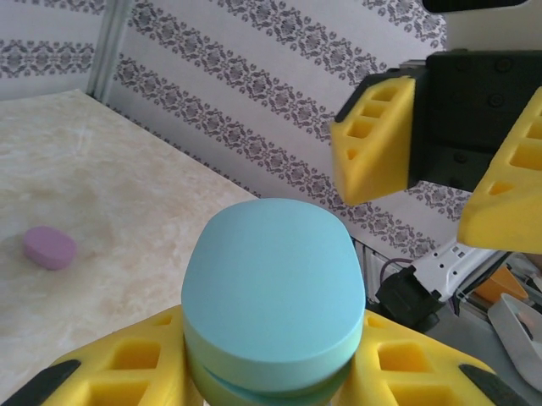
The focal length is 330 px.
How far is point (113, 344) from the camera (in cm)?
6.8
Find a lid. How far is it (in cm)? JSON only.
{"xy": [273, 293], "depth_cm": 6.7}
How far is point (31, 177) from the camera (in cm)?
48.8
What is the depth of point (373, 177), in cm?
14.6
